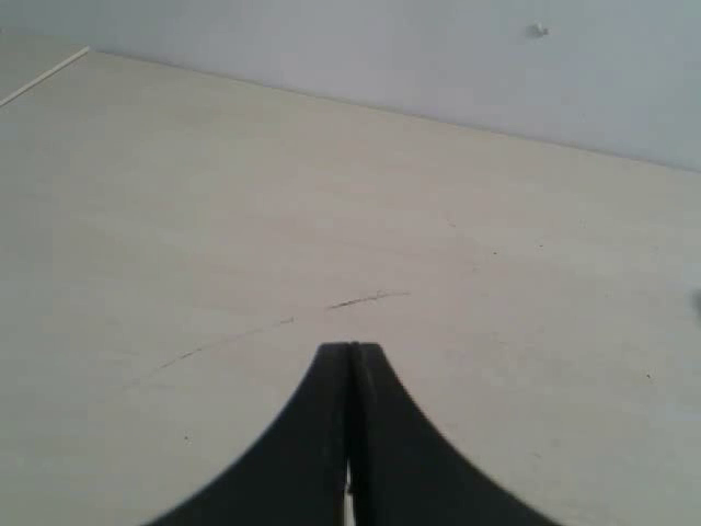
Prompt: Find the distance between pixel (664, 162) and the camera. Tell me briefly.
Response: Measured from the camera, pixel (664, 162) is 0.687 m away.

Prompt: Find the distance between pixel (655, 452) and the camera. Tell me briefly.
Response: Measured from the camera, pixel (655, 452) is 0.320 m away.

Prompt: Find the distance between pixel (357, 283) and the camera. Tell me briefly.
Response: Measured from the camera, pixel (357, 283) is 0.400 m away.

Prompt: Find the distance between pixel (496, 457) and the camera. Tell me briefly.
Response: Measured from the camera, pixel (496, 457) is 0.300 m away.

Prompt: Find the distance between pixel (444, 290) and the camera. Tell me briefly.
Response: Measured from the camera, pixel (444, 290) is 0.407 m away.

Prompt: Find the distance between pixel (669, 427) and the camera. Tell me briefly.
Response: Measured from the camera, pixel (669, 427) is 0.336 m away.

